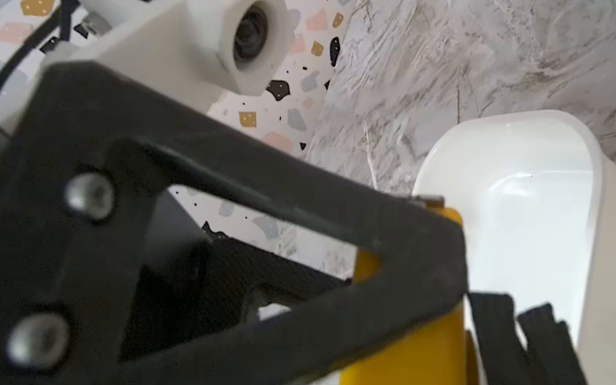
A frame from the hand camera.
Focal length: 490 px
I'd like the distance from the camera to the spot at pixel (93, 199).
8.9 cm

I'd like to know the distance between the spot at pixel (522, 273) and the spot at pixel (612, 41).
17.0 cm

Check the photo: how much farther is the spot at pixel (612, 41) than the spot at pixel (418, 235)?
21.4 cm

